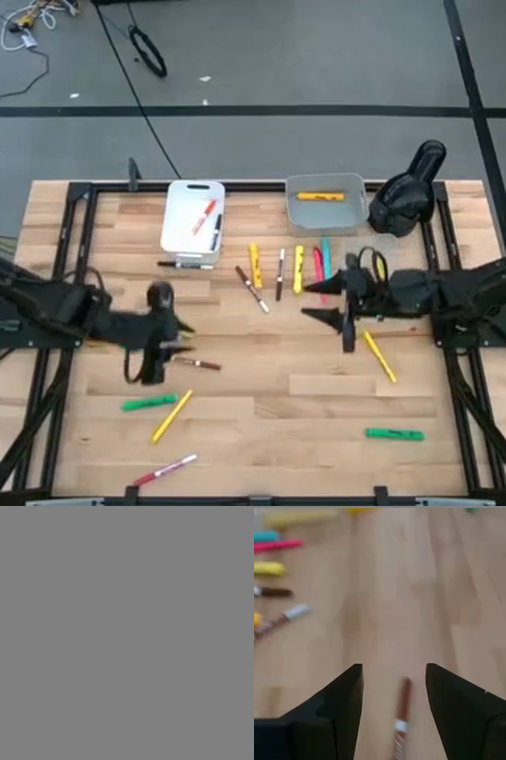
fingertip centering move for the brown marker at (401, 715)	right: 1.7 centimetres and down: 10.9 centimetres
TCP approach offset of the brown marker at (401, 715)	10.5 centimetres
